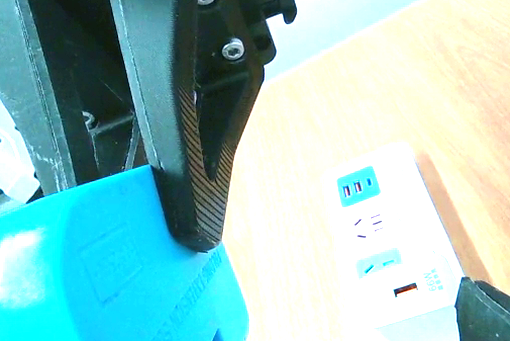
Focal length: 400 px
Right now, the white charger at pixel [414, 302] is 121mm from the gripper tips.
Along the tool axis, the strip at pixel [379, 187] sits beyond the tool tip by 210mm.
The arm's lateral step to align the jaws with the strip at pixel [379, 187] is 65mm to the right.
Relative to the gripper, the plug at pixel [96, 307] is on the left.
